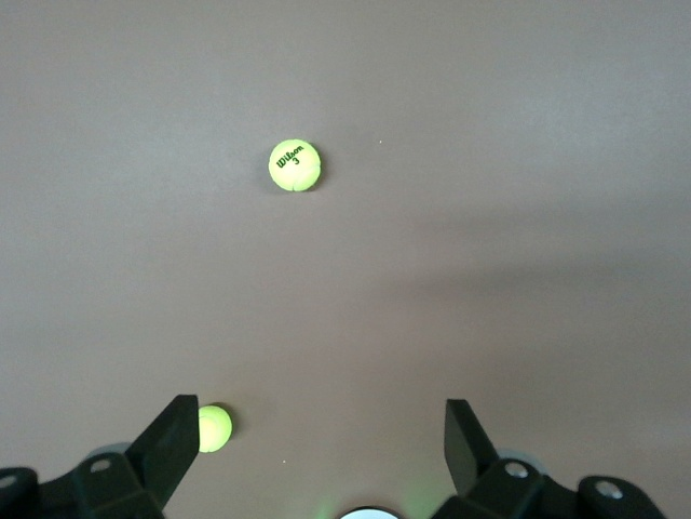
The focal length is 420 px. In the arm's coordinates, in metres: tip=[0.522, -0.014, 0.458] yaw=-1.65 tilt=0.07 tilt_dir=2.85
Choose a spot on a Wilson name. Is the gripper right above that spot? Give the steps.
Wilson name: at (295, 165)
Going straight down, the gripper lands at: (346, 257)
Gap right in the image ≈ -0.061 m
Gap up in the image ≈ 0.129 m
Image right, in the arm's axes = (cos(yaw), sin(yaw)) = (cos(-1.65), sin(-1.65)) = (-0.079, -0.997)
Image up, in the arm's axes = (-sin(yaw), cos(yaw)) = (0.997, -0.079)
Move = gap right × image right + gap up × image up = -0.061 × (-0.079, -0.997) + 0.129 × (0.997, -0.079) = (0.133, 0.051) m
New position = tip + move = (0.522, -0.014) + (0.133, 0.051) = (0.655, 0.037) m
Length of the move = √(0.133² + 0.051²) = 0.142 m
Lined up (within 0.02 m)? 0.142 ≥ 0.02, so no
